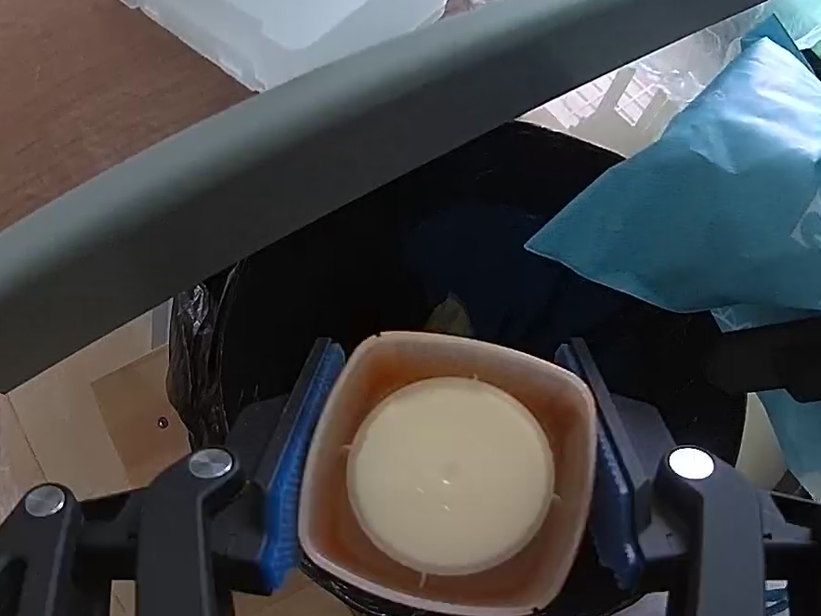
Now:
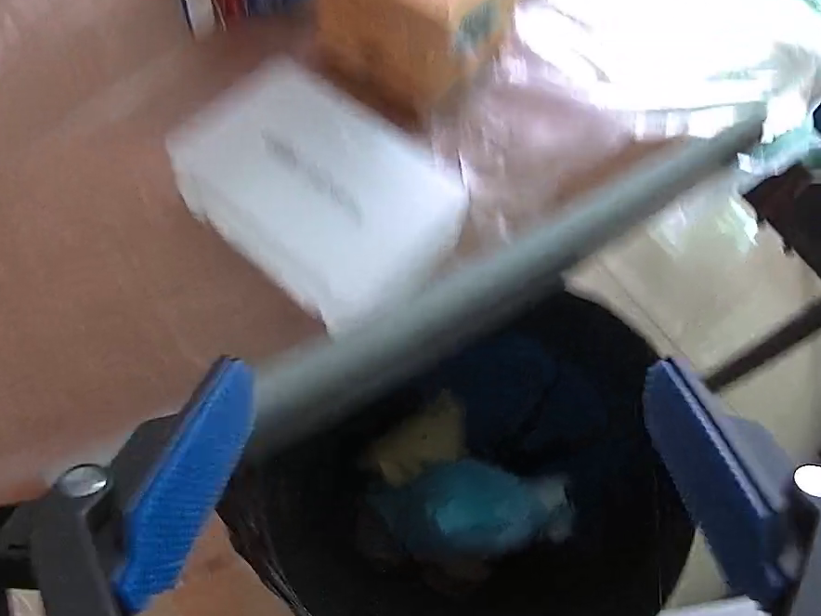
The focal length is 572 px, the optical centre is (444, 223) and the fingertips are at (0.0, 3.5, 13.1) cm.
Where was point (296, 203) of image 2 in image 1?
out of view
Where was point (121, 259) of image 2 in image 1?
[43, 62]
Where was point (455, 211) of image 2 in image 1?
out of view
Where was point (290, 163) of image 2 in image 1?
out of view
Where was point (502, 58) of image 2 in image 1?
out of view
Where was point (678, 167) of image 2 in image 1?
out of view
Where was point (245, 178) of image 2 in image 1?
out of view
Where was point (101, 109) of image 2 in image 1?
out of view
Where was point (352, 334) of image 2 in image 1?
[287, 85]
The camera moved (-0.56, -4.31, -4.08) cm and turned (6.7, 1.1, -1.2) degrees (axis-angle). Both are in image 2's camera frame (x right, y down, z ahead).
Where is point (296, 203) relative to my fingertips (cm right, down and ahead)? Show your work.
Same point in image 1: out of view, so can't triangulate
Depth ~ 15.7 cm
Right of the camera = (x - centre x) * depth / focal length = (296 - 444) * 15.7 / 572 = -4.1 cm
Down from the camera = (y - centre y) * depth / focal length = (203 - 223) * 15.7 / 572 = -0.5 cm
Offset = (right, down, depth) - fingertips = (-4.1, -0.5, 15.7) - (0.0, 3.5, 13.1) = (-4.1, -4.0, 2.6) cm
Between the fingers? no
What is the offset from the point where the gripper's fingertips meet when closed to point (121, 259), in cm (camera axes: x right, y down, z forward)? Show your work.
Same point in image 1: (43, 62)
Lens distortion: too large to triangulate
Depth ~ 16.3 cm
Right of the camera ~ -10.4 cm
Down from the camera ~ 1.2 cm
Offset = (right, down, depth) - fingertips = (-10.4, 1.2, 16.3) - (0.0, 3.5, 13.1) = (-10.4, -2.3, 3.2) cm
Between the fingers? no
